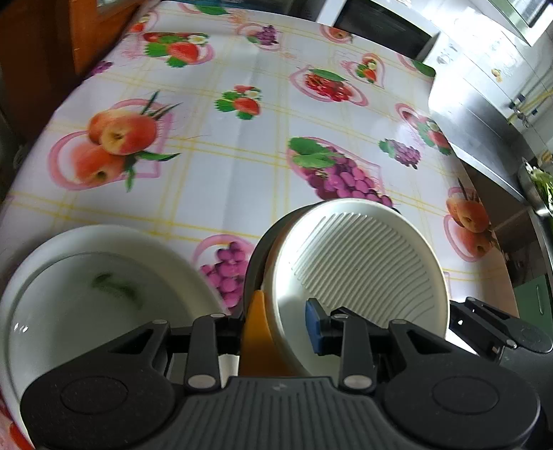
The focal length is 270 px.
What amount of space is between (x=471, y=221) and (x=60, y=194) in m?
0.648

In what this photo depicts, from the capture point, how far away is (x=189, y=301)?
190 millimetres

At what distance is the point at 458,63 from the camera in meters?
0.808

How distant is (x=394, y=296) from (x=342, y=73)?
571 mm

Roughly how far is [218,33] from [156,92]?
10.65 inches

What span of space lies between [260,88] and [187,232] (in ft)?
0.960

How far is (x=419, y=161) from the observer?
461 millimetres

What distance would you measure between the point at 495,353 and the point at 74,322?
0.311 meters

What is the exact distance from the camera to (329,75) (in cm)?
52.2

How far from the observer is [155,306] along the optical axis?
0.619ft

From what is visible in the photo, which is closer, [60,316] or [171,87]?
[60,316]

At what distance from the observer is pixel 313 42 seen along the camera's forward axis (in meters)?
0.553

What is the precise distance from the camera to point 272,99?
1.322ft

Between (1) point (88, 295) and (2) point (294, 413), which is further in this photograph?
(1) point (88, 295)

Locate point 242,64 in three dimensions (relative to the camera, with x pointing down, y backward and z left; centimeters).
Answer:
(-30.9, -44.1, 6.5)

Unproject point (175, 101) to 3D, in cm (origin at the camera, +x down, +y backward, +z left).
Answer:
(-18.1, -33.9, 14.6)

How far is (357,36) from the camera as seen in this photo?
0.548m

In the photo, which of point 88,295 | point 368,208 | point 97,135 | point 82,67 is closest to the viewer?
point 368,208

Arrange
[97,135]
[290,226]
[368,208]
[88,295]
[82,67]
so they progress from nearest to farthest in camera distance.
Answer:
[290,226]
[368,208]
[88,295]
[97,135]
[82,67]

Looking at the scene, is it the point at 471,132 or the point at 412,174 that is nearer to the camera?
the point at 412,174

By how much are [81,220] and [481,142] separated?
1.209 meters

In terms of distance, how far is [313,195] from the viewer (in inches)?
12.75

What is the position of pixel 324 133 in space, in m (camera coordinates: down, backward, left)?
(-0.144, -0.396, -0.075)
